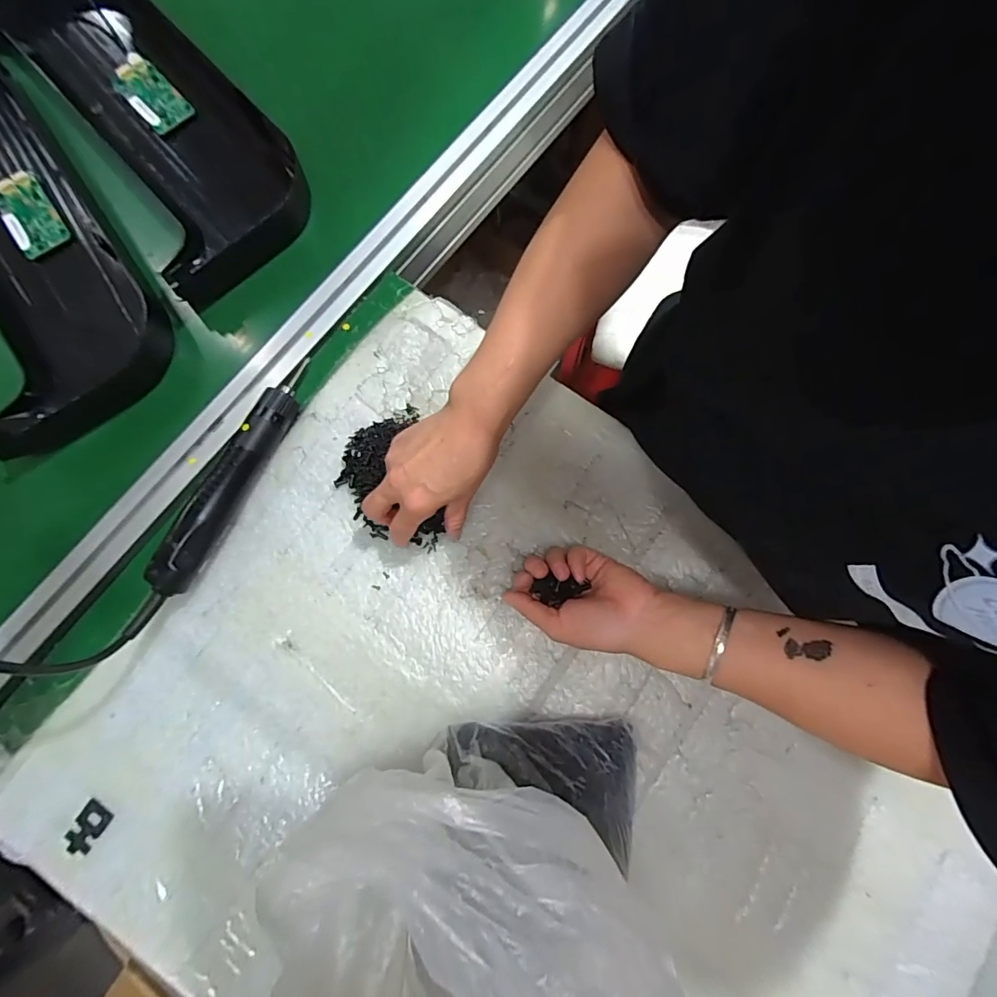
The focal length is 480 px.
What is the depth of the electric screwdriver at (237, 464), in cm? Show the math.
Edge pixels: (309, 359), (155, 594)
Real size parallel to the image plane: about 25.2 cm
Size in pixels = sqrt((309 - 155)^2 + (594 - 359)^2) = 281 px
Distance from the camera = focal length * real size / size in pixels = 480 * 25.2 / 281 = 43.0 cm
